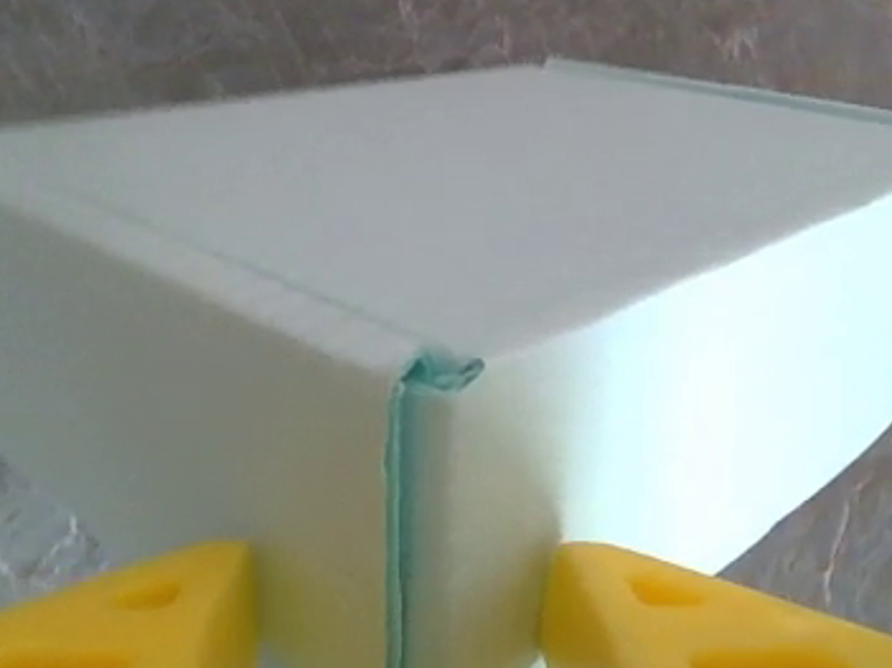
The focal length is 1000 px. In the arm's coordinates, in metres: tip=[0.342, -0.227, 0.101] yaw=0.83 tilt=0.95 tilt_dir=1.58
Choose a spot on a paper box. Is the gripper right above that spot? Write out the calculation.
Paper box: pixel (407, 336)
Going straight down, the gripper lands at: (404, 588)
Gap right in the picture: about -0.010 m
Gap up in the picture: about 0.023 m
Picture right, in the arm's axes = (cos(yaw), sin(yaw)) = (cos(0.83), sin(0.83)) = (0.675, 0.738)
Picture up, in the arm's axes = (-sin(yaw), cos(yaw)) = (-0.738, 0.675)
Move = gap right * picture right + gap up * picture up = -0.010 * (0.675, 0.738) + 0.023 * (-0.738, 0.675) = (-0.024, 0.008) m
New position = tip + move = (0.342, -0.227) + (-0.024, 0.008) = (0.318, -0.219) m
Length of the move = sqrt((-0.024)^2 + 0.008^2) = 0.025 m
Lined up (within 0.02 m)? 0.025 >= 0.02, so no
